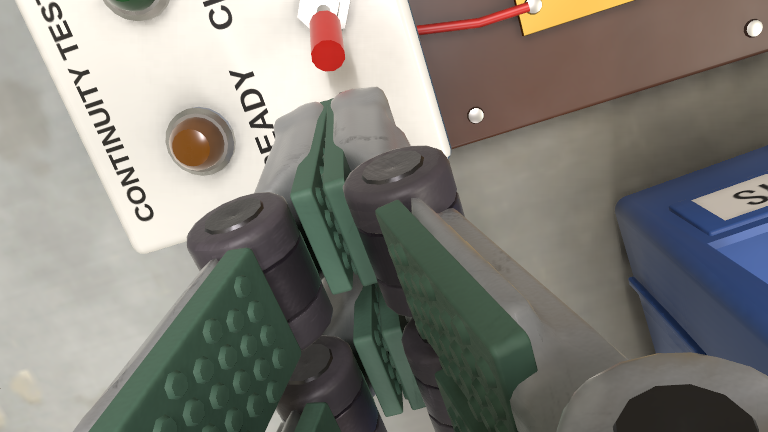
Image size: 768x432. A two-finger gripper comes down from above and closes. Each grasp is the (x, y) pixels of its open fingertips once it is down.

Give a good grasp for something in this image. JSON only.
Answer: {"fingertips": [[279, 44], [388, 29]]}

